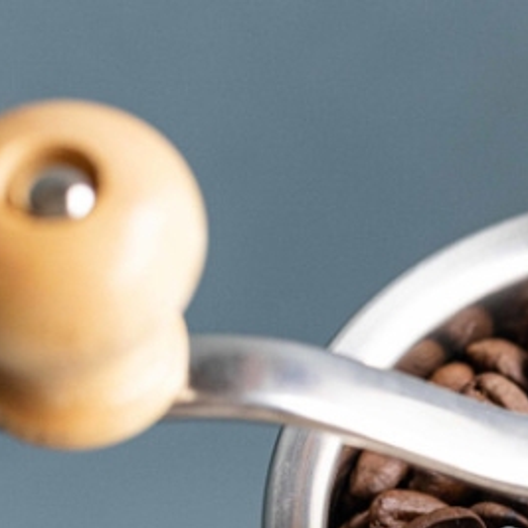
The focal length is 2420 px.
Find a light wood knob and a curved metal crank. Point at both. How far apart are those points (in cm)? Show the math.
Light wood knob: pixel (64, 267), depth ≈ 20.3 cm
Curved metal crank: pixel (147, 372), depth ≈ 21.7 cm
Offset across the image ≈ 0.9 cm
Depth offset = 21.7 - 20.3 = 1.4 cm
Total distance = sqrt(offset across the image^2 + depth offset^2) = sqrt(0.9^2 + 1.4^2) = 1.7 cm
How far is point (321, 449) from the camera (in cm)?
25.8
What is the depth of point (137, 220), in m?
0.205
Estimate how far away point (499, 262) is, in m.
0.276
